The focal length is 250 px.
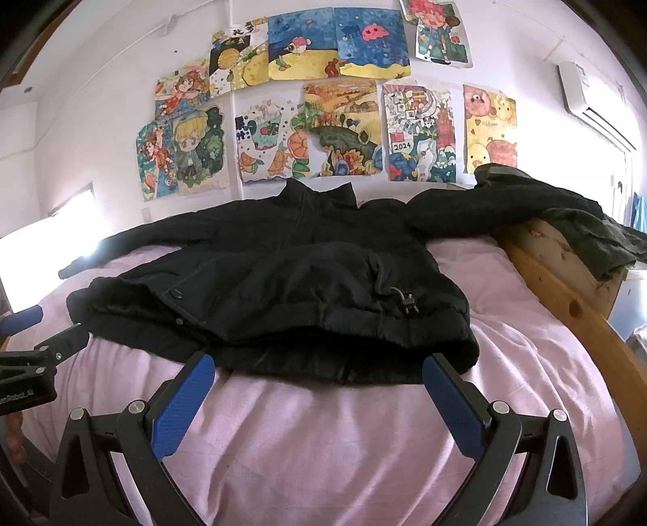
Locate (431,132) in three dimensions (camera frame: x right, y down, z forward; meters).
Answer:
(0.412, -0.549, 0.731)

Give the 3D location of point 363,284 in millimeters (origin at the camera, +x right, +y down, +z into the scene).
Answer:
(42, 3, 238)

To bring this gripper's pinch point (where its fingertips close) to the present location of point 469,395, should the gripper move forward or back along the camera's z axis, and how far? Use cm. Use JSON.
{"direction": "back", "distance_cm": 5.7}

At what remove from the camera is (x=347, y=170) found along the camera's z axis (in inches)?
32.95

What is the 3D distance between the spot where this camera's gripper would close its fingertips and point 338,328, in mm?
45

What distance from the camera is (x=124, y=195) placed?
3.039 ft

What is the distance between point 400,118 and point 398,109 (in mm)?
36

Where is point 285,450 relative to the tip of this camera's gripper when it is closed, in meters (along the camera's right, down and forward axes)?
(-0.025, 0.078, 0.009)

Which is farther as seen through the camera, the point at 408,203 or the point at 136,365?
the point at 408,203

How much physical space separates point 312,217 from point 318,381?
0.55 meters

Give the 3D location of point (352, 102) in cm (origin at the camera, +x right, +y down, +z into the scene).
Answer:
(11.6, -63.9, 71.2)

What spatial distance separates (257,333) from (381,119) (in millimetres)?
868

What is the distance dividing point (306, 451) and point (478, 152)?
106.7cm

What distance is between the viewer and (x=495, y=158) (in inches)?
28.68

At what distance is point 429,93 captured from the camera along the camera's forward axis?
657mm

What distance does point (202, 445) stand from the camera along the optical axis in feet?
0.45

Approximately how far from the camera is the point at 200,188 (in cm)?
89.3

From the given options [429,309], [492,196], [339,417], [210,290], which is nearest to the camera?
[339,417]

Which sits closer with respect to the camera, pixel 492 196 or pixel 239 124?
pixel 492 196

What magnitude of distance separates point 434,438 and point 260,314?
16.7cm

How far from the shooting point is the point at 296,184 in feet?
2.46

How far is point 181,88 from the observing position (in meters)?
0.68

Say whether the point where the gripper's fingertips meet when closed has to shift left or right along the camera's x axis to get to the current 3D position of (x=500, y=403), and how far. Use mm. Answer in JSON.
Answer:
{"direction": "right", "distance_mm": 63}

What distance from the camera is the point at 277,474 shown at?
0.12 meters

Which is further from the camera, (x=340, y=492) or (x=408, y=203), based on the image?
(x=408, y=203)

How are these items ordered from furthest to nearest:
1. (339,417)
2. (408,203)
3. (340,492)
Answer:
(408,203)
(339,417)
(340,492)

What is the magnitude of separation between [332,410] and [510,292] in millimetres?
302
